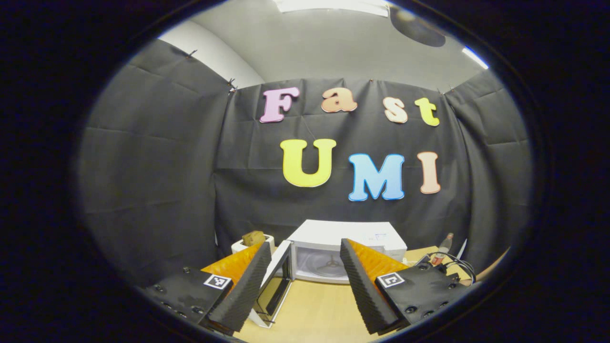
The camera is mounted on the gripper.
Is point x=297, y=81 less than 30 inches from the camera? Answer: No.
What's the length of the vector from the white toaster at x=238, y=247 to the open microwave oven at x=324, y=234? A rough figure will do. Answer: Approx. 15 inches.
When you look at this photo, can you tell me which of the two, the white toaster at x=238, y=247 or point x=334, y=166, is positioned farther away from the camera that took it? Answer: Point x=334, y=166.
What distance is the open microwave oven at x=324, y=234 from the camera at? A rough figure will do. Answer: Approx. 22 inches.
